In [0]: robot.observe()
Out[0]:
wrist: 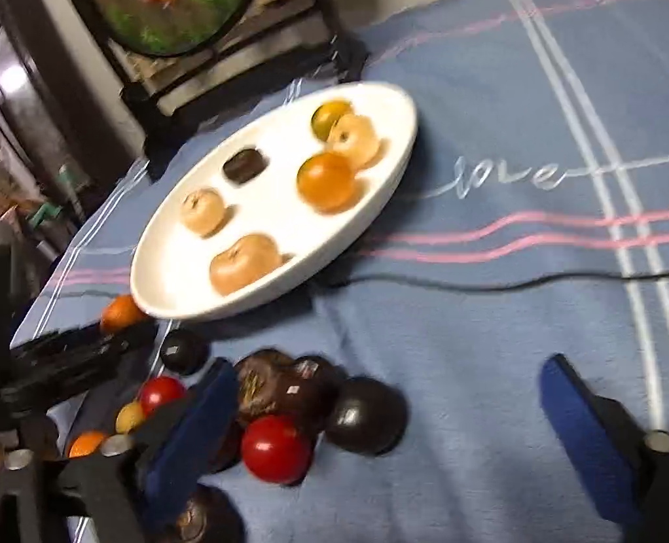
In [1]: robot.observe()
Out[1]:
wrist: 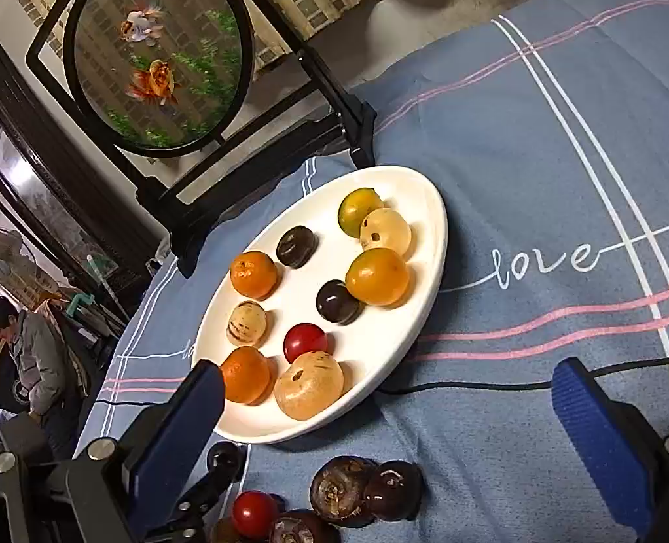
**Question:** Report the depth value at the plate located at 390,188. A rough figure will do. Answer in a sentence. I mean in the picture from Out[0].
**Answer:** It's 218 mm away.

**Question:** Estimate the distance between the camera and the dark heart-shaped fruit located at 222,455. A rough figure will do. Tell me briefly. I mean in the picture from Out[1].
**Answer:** Looks like 260 mm.

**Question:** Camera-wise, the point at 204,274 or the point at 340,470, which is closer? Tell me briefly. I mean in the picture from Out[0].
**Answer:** The point at 340,470.

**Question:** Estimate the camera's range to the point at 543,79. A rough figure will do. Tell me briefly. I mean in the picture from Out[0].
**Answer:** Maybe 240 mm.

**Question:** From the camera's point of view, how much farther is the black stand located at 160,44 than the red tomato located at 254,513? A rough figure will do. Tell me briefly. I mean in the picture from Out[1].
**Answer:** Roughly 207 mm farther from the camera.

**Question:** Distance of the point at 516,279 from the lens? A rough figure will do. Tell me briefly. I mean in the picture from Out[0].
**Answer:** 160 mm, roughly.

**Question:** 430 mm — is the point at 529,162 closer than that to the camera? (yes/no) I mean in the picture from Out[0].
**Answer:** Yes

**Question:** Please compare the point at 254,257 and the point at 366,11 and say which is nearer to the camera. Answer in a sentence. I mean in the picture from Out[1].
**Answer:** The point at 254,257 is closest.

